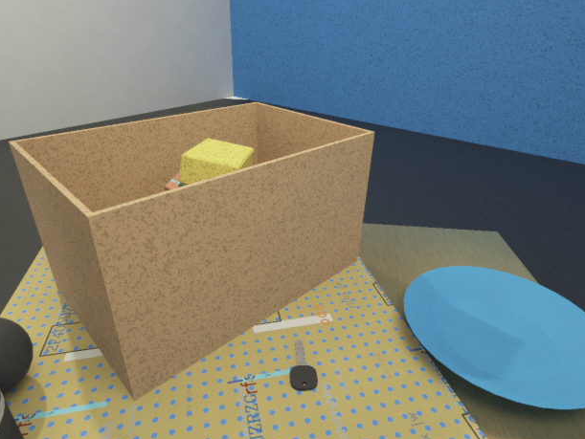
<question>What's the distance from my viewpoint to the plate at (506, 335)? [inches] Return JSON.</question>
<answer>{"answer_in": 15.2}</answer>
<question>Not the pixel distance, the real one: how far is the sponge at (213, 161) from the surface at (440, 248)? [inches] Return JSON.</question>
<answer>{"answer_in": 13.5}</answer>
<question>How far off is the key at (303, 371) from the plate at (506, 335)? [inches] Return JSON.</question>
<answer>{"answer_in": 8.4}</answer>
